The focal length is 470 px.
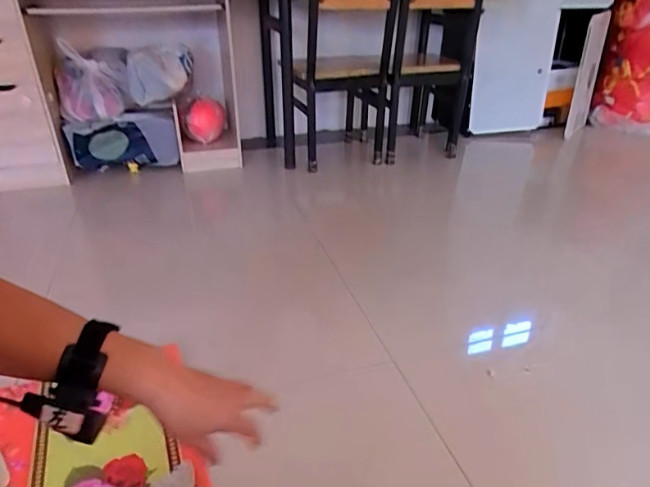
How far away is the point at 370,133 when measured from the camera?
7.776ft

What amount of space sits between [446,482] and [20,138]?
1651 millimetres

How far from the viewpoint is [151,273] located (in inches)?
89.99

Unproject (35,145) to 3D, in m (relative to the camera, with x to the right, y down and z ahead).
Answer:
(-0.984, -0.334, 1.600)

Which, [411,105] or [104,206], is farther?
[411,105]

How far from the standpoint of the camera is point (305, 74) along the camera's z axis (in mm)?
1800

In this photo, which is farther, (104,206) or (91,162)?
(104,206)

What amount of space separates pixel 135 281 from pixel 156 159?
72.0 centimetres

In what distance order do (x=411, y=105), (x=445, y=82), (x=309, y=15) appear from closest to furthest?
1. (x=309, y=15)
2. (x=445, y=82)
3. (x=411, y=105)

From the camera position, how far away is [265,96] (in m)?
2.127

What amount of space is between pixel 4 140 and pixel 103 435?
48.46 inches

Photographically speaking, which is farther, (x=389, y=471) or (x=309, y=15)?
(x=309, y=15)

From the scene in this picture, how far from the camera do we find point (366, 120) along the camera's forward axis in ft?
7.443

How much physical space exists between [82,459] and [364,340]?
2.526 feet

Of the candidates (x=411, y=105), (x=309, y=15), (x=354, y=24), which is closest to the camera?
(x=309, y=15)

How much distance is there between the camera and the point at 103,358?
408 millimetres

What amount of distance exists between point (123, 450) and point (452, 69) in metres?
1.974

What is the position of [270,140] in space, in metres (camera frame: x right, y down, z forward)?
(-0.265, -0.507, 2.317)

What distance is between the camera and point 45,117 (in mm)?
1645

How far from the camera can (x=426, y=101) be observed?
2509 millimetres

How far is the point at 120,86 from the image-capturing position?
1.790 meters

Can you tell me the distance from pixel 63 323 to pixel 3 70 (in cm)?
151.5

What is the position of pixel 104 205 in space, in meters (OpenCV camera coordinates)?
(-0.962, -0.168, 2.048)
